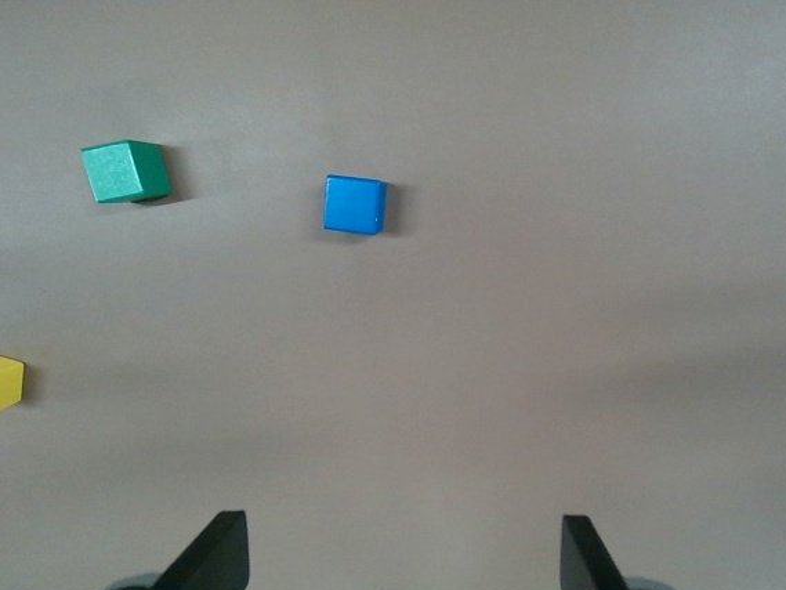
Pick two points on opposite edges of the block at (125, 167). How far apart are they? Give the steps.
Physical size ≈ 5.2 cm
Edge pixels: (120, 142), (132, 200)
Apparent size = √((132 - 120)² + (200 - 142)²) = 59 px
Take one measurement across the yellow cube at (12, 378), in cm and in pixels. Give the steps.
Physical size ≈ 5.0 cm
Edge pixels: (12, 359), (12, 404)
Apparent size = 404 - 359 = 45 px
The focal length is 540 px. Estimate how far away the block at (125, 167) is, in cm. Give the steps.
Distance from the camera = focal length · physical size / apparent size = 540 · 5.2 / 59 = 47.6 cm
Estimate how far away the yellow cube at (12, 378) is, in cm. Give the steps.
Distance from the camera = focal length · physical size / apparent size = 540 · 5.0 / 45 = 60.0 cm
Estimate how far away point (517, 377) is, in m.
0.573
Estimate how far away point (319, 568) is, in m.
0.644
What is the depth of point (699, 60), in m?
0.489
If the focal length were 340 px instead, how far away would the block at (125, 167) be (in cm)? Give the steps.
Distance from the camera = focal length · physical size / apparent size = 340 · 5.2 / 59 = 30.0 cm
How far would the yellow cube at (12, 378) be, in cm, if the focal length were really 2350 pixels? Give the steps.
Distance from the camera = focal length · physical size / apparent size = 2350 · 5.0 / 45 = 261.1 cm
